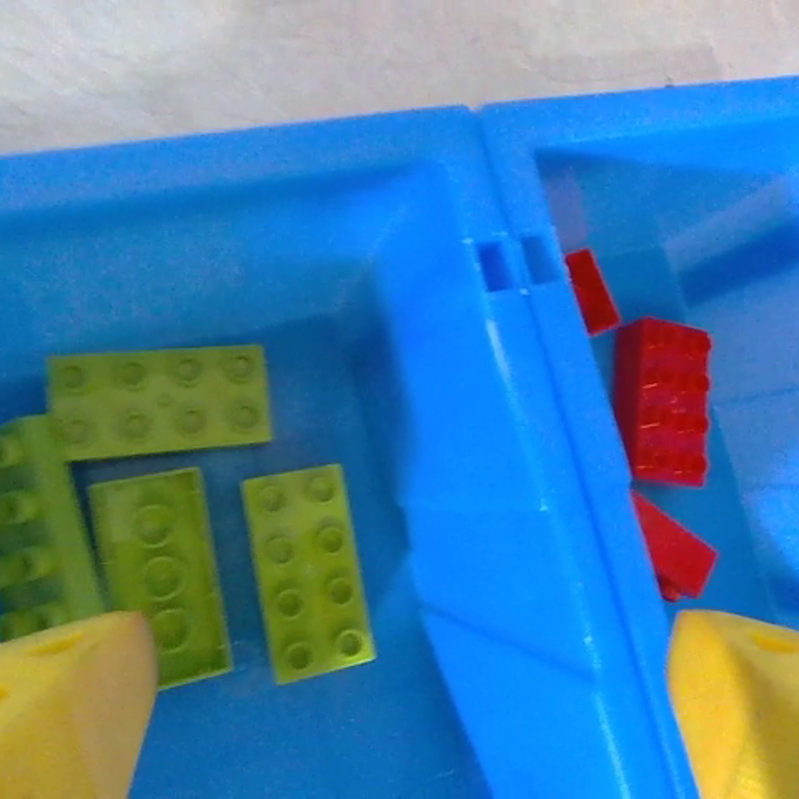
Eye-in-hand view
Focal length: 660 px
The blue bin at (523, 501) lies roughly 2.4 inches from the fingertips.
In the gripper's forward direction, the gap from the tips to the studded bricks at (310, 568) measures 3.8 inches.
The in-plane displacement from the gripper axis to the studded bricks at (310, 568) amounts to 1.2 inches to the left and 2.6 inches down.
